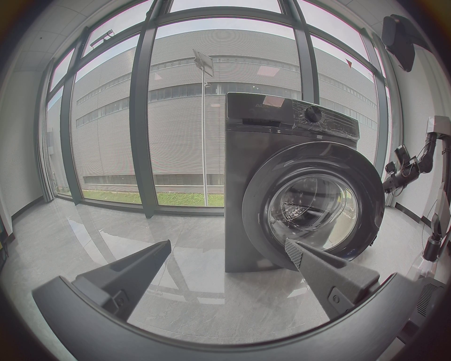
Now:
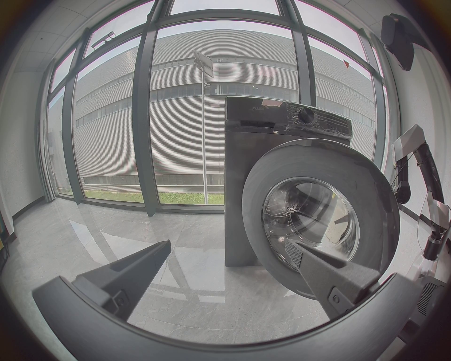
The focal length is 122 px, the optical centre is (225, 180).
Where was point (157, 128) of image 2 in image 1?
[156, 128]
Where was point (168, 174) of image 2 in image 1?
[168, 174]
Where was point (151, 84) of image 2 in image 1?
[150, 83]
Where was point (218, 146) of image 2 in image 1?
[219, 146]
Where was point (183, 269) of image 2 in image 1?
[181, 274]
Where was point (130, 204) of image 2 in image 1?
[128, 206]
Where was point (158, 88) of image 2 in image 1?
[158, 88]
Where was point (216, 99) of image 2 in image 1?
[217, 99]
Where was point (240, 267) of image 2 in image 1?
[241, 273]
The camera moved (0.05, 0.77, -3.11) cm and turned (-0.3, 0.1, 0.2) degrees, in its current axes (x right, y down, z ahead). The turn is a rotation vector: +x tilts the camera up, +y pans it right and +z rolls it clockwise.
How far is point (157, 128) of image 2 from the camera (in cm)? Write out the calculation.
In image 1: (156, 128)
Lens distortion: too large to triangulate
Depth by eye ≈ 98.2 cm
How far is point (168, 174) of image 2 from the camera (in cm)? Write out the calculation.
In image 1: (168, 174)
Lens distortion: small
With the camera's turn undone = (168, 174) rotated by (0.3, -0.1, -0.2) degrees = (168, 174)
Parallax in x = 168 - 168 = 0 px, too small to triangulate
Depth by eye ≈ 111.8 cm
